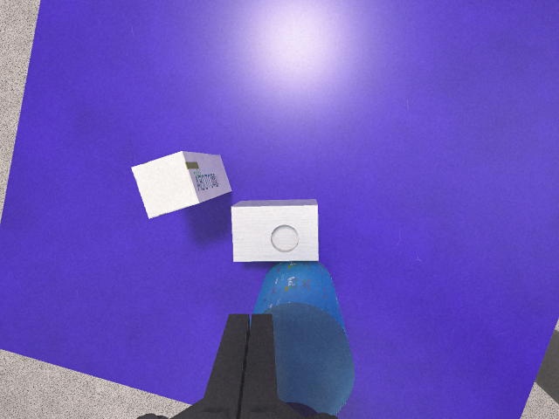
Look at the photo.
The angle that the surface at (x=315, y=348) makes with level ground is 64 deg.
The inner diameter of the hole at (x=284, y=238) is 2 cm.
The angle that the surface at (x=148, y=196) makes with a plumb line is 90 deg.
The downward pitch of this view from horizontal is 83 deg.
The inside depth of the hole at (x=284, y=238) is 1 cm.
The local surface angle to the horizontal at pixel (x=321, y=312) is 90 deg.
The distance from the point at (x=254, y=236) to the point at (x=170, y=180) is 9 cm.
